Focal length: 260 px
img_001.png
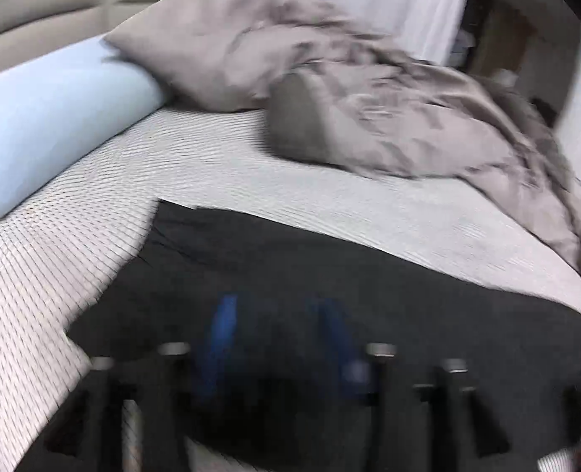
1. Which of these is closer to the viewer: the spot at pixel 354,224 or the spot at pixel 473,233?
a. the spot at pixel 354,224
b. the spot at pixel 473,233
a
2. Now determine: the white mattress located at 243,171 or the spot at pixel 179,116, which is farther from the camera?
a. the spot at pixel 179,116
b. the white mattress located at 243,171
a
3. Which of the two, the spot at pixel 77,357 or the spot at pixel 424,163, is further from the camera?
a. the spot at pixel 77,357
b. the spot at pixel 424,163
b
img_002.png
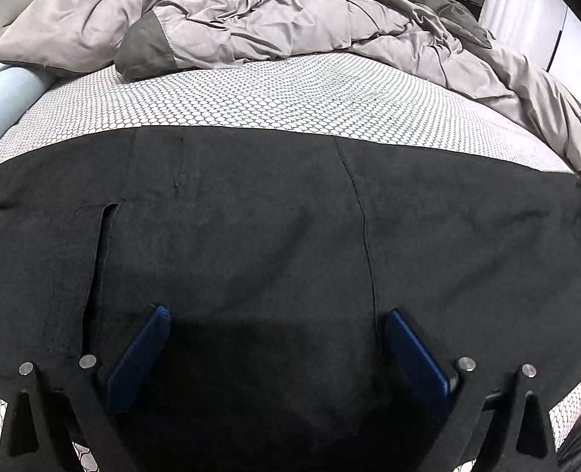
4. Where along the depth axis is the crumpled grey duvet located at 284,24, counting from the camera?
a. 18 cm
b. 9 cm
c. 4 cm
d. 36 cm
d
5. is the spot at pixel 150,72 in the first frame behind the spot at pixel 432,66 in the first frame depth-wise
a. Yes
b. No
b
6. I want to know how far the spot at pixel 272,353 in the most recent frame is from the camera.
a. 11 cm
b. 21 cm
a
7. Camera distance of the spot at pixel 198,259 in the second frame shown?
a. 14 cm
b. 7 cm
a
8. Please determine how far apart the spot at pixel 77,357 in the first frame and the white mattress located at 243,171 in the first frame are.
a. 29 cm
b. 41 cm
a
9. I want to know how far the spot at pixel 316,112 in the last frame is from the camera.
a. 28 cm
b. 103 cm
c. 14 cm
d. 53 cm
a
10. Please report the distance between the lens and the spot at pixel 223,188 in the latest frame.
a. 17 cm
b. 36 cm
a
